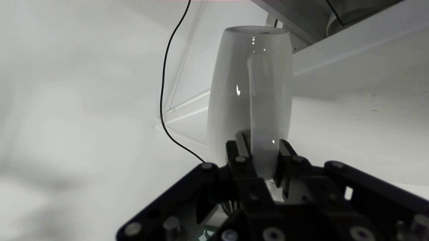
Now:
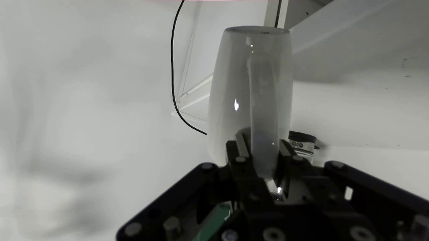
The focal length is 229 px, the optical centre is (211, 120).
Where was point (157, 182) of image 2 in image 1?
[134, 195]
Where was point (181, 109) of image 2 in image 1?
[168, 123]
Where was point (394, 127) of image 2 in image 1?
[363, 155]
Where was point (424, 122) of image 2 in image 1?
[388, 153]
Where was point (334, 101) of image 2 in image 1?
[313, 126]
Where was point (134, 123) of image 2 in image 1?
[117, 133]
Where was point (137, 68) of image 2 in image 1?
[128, 79]
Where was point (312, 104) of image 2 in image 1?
[293, 128]
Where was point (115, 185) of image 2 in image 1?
[89, 195]
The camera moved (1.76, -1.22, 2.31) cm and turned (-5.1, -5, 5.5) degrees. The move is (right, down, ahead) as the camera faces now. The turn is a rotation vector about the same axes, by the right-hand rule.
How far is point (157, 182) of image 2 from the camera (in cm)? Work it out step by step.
Same point in image 1: (134, 195)
Lens distortion: small
Without the rotation = (134, 195) rotated by (5.1, 5, -5.5) degrees = (163, 177)
Disparity in x = 163 - 157 = 6 px, too small to triangulate
Depth by eye ≈ 86.0 cm
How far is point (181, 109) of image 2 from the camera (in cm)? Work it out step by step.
Same point in image 1: (168, 123)
Lens distortion: small
Without the rotation = (168, 123) rotated by (5.1, 5, -5.5) degrees = (188, 106)
Disparity in x = 188 - 181 = 7 px, too small to triangulate
Depth by eye ≈ 75.8 cm
